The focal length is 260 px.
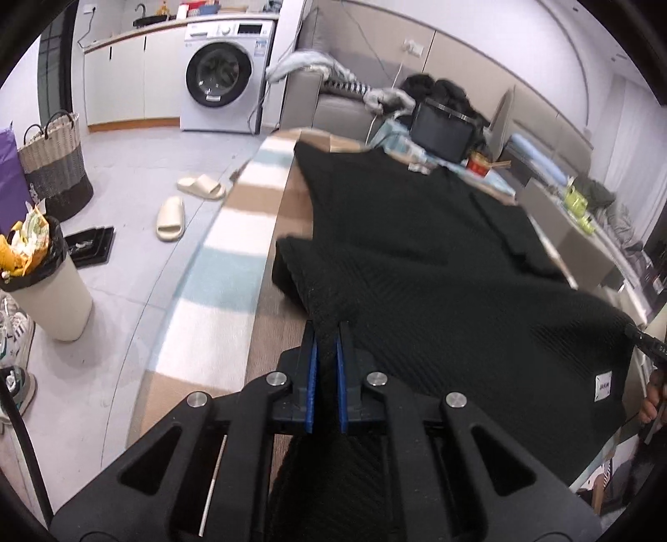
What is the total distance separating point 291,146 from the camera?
0.45 meters

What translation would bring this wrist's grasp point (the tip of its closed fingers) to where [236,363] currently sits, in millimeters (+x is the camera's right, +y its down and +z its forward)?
(-61, 37, 35)

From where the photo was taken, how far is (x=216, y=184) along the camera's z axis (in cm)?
106.8

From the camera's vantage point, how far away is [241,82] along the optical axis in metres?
1.33

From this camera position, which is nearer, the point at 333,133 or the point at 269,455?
the point at 269,455

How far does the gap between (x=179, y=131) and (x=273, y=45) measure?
962mm

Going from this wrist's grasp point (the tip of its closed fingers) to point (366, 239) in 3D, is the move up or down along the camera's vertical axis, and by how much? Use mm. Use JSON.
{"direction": "up", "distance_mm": 58}

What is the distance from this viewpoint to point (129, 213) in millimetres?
891

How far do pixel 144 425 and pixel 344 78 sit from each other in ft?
6.10

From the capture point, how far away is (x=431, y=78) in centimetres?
171.0

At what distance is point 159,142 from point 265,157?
1.62 metres

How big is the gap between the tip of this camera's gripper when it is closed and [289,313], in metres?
0.08

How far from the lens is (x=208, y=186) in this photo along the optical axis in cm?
104.7

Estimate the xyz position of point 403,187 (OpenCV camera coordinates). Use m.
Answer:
(0.126, -0.117, 0.380)

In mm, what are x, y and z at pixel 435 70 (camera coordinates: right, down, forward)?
(1102, -1879, 1827)

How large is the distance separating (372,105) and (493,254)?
54.89 inches

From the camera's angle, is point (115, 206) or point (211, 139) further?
point (211, 139)

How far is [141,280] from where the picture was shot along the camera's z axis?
2.282 feet

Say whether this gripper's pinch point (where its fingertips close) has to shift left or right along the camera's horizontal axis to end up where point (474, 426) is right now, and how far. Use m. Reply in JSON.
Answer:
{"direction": "right", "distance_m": 0.044}

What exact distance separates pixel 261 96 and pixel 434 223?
5.547ft

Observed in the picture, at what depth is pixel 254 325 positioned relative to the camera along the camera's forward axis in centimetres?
19.1

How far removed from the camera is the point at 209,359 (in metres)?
0.16

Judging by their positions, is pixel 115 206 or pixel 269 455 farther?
pixel 115 206

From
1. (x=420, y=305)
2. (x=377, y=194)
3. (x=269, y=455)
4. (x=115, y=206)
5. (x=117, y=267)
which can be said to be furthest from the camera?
(x=115, y=206)

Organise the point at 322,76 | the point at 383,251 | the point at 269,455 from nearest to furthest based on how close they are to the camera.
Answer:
the point at 269,455, the point at 383,251, the point at 322,76

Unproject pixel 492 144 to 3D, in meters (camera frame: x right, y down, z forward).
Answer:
(1.981, -1.384, 2.308)

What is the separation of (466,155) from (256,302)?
1155 mm
